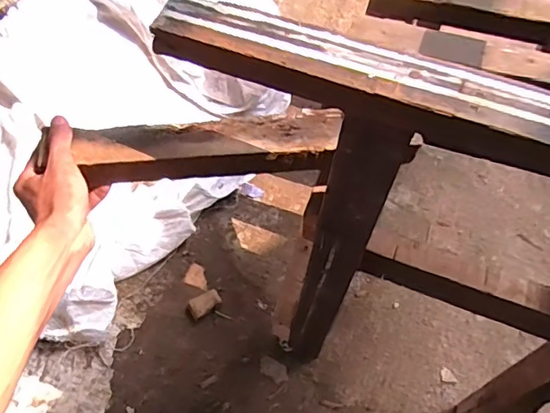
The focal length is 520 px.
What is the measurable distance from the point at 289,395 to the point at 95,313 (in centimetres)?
35.6

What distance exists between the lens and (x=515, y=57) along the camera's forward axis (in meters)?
0.657

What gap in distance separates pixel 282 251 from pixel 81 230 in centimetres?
58.2

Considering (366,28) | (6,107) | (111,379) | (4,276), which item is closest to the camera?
(4,276)

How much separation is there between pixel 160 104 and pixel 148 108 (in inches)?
1.10

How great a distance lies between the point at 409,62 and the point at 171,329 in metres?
0.649

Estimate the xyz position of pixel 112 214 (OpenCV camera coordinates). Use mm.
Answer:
(-299, 15, 925)

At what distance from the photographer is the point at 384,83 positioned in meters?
0.404

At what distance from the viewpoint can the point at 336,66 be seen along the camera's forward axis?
1.351 feet

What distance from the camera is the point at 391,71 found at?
0.410 m

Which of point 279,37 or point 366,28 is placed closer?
point 279,37

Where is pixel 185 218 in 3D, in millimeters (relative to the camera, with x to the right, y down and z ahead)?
(-171, 24, 967)

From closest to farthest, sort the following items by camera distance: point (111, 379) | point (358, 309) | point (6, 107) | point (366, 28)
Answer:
1. point (366, 28)
2. point (111, 379)
3. point (358, 309)
4. point (6, 107)

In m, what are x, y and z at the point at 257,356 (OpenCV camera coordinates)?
(-0.032, 0.262, 0.891)

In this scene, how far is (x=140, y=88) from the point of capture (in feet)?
3.809

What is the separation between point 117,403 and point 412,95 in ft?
2.244

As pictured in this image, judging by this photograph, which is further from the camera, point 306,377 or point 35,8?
point 35,8

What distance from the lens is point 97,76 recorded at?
114.1 centimetres

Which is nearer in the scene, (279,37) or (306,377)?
(279,37)

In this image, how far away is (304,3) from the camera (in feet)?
4.754

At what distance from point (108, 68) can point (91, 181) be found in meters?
0.727

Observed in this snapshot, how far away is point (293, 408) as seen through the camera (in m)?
0.839

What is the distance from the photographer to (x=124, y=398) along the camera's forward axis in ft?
2.695
